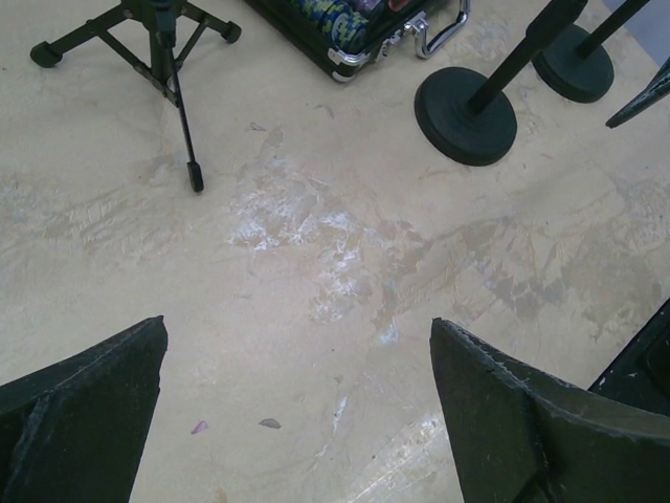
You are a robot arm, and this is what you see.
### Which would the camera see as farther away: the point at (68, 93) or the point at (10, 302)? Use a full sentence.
Seen from the camera, of the point at (68, 93) and the point at (10, 302) the further one is the point at (68, 93).

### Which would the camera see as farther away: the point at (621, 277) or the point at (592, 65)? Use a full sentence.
Seen from the camera, of the point at (621, 277) and the point at (592, 65) the further one is the point at (592, 65).

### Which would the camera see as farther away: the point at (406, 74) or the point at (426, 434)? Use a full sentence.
Seen from the camera, of the point at (406, 74) and the point at (426, 434) the further one is the point at (406, 74).

